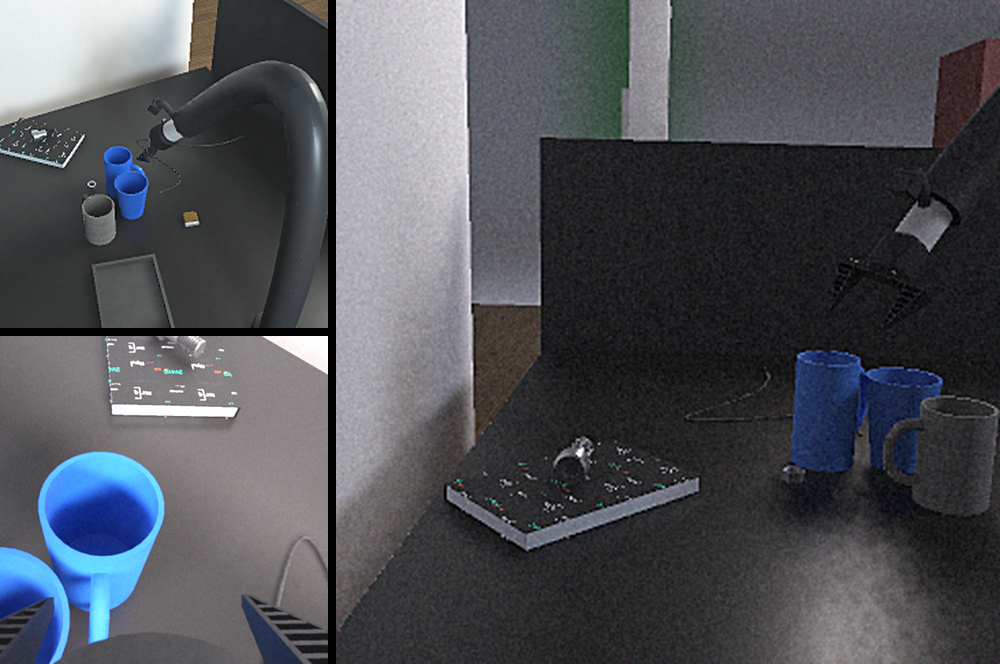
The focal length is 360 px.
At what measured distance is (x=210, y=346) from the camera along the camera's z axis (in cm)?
41.6

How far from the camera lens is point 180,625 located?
0.272 meters

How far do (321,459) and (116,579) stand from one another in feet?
0.916

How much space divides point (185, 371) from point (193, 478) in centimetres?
12.6

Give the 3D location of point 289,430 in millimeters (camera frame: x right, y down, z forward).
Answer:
(137, -75, 396)

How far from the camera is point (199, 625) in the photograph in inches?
10.81

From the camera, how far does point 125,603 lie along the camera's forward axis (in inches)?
10.70

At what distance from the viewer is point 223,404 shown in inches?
14.66

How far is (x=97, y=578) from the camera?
0.592ft

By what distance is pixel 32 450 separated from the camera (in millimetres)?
322

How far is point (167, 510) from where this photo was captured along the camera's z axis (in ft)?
1.046

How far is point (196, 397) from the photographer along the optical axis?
0.370 meters

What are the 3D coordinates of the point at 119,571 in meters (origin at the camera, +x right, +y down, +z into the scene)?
(-0.023, 0.038, 0.188)

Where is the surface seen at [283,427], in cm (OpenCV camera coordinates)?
(13.0, -7.9, 39.7)
